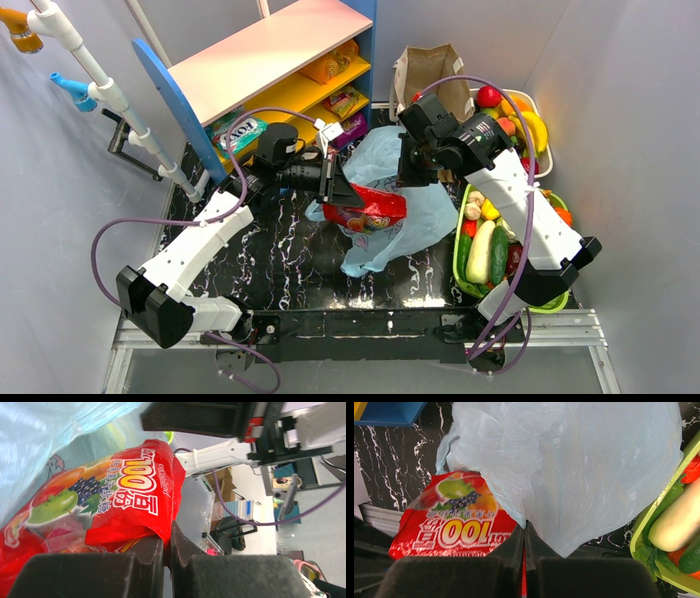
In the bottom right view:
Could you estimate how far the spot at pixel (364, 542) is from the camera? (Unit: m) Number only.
0.138

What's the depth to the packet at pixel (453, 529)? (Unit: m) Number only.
0.161

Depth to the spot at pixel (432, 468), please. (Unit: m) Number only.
0.513

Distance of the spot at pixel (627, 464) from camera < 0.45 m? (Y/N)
Y

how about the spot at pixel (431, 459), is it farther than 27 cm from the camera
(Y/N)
Y

